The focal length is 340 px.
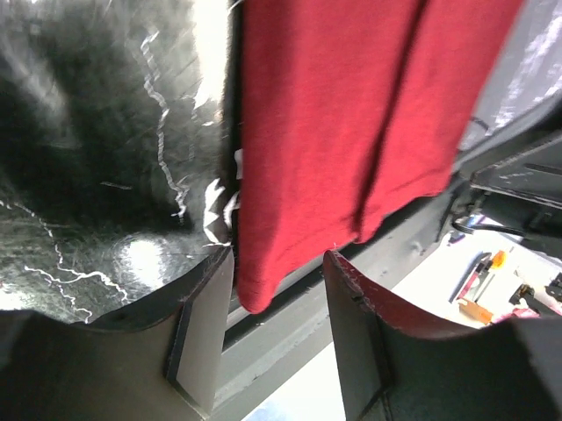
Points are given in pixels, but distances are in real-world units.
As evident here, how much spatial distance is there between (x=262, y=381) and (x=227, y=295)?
0.181 meters

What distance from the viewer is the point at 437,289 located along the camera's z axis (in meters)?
0.633

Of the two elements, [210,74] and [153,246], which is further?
[153,246]

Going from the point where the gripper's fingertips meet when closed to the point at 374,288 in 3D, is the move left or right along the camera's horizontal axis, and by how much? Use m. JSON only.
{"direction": "right", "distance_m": 0.029}

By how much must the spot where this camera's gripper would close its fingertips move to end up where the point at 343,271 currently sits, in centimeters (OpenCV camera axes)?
(2.3, 0.0, -3.3)

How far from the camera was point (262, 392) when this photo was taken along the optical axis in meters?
0.293

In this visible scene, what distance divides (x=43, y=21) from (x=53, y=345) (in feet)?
0.258

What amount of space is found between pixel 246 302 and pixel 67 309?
0.082 m

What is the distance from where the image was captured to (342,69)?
14.9cm

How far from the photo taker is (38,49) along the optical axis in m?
0.081

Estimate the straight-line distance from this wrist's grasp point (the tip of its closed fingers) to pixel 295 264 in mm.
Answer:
55

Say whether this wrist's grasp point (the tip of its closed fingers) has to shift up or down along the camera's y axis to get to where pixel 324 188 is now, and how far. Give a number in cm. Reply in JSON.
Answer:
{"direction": "up", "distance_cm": 3.3}

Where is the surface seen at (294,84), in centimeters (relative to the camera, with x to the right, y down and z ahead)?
(0.5, -4.8, 12.7)

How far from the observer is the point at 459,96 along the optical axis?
9.55 inches

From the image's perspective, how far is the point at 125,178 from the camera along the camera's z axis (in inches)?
4.47

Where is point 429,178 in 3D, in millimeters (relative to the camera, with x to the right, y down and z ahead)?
(122, -29, 281)

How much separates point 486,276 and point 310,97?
1.457m

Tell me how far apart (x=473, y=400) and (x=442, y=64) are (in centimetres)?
20.8

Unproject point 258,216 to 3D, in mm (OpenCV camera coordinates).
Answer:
(-11, 1, 153)

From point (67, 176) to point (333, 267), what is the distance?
9.4 centimetres

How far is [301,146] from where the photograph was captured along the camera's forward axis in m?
0.155

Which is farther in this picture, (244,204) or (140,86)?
(244,204)

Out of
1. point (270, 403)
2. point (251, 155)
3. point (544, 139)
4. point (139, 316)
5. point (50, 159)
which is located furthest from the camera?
point (270, 403)

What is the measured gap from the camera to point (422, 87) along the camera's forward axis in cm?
19.8

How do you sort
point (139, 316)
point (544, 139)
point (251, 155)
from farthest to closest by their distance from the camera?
point (544, 139)
point (251, 155)
point (139, 316)

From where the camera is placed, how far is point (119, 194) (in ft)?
0.378

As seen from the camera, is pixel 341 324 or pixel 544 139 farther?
pixel 544 139
